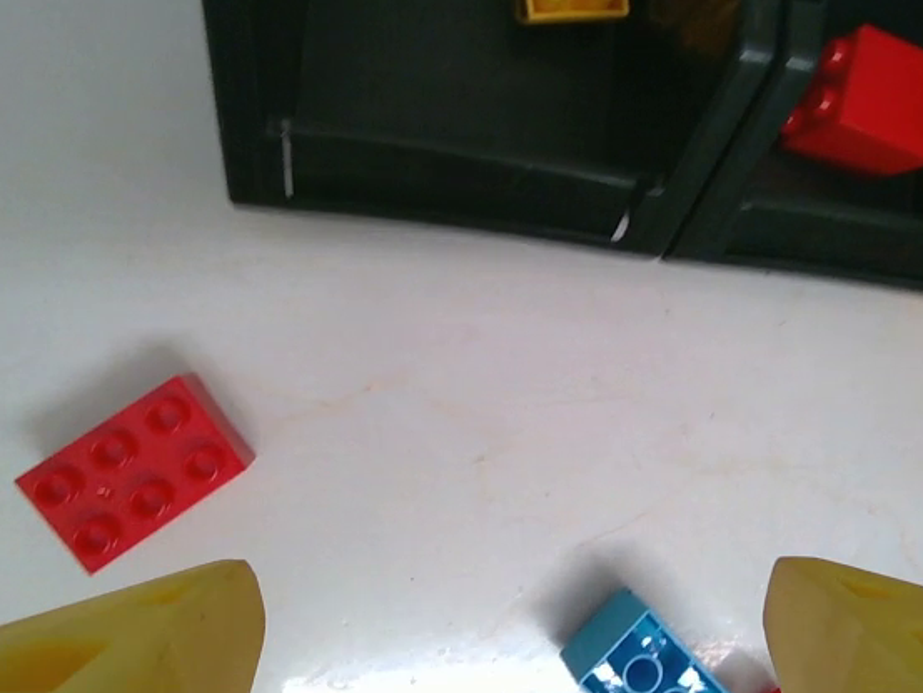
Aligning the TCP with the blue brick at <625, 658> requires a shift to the right.
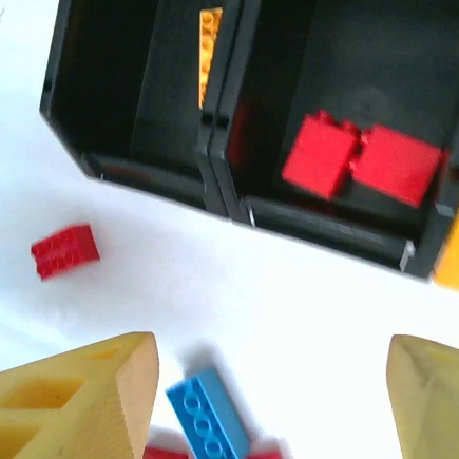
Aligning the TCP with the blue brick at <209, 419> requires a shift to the left.
